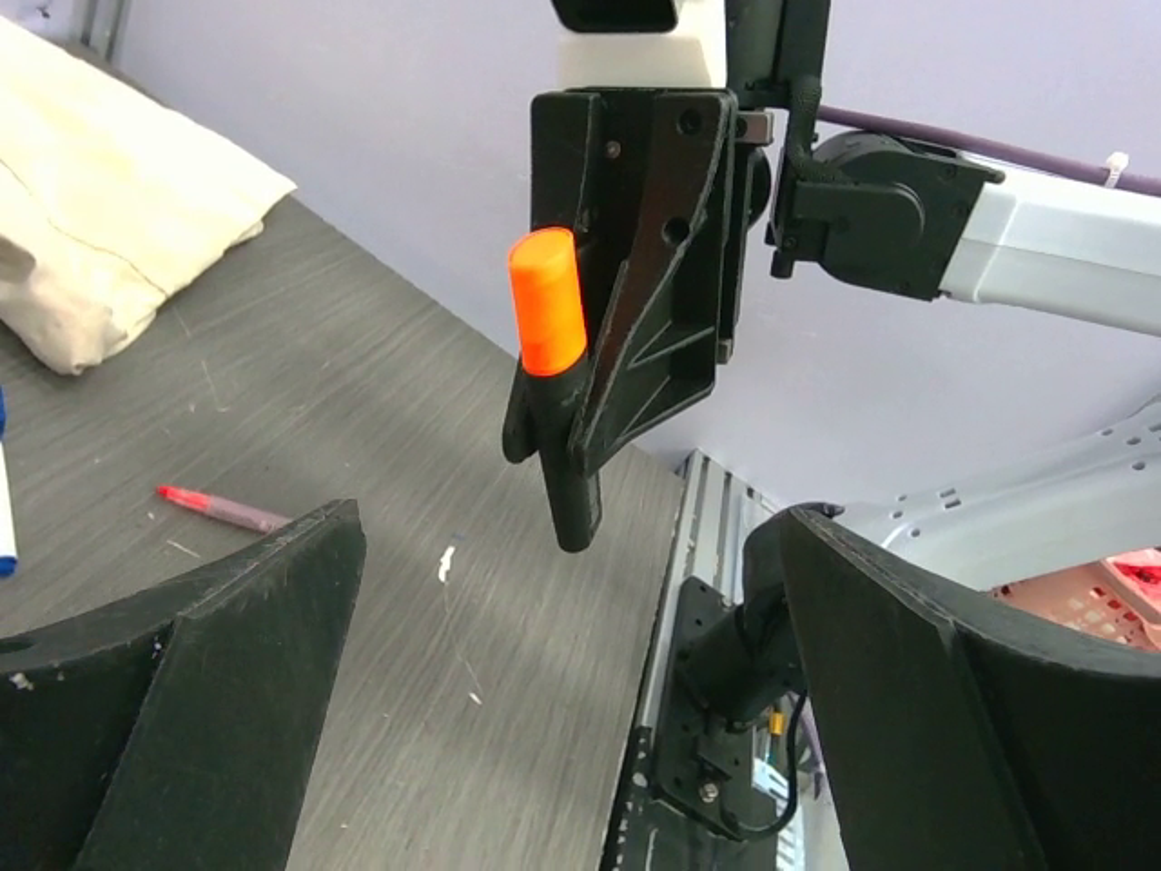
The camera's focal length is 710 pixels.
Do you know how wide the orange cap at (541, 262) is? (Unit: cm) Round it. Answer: 2 centimetres.
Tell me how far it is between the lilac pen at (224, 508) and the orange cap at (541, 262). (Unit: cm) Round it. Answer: 28 centimetres.
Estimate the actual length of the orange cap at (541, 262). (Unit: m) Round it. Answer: 0.04 metres.
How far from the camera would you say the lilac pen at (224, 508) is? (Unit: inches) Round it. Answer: 15 inches.
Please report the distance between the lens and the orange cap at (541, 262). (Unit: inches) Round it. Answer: 7 inches.
